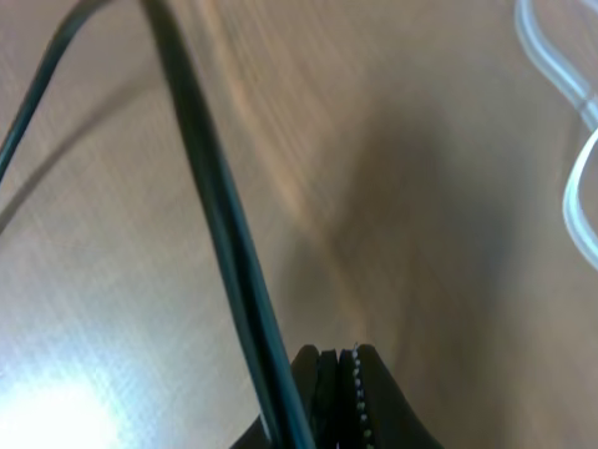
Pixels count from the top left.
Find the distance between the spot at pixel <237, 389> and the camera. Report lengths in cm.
19.9 cm
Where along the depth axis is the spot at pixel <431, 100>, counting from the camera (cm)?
25.3 cm
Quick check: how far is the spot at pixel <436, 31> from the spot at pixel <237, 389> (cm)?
25.1 cm
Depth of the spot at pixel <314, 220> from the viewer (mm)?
223 mm
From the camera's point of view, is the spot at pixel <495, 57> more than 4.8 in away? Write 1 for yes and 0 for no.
1
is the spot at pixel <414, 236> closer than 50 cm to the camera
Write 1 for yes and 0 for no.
1
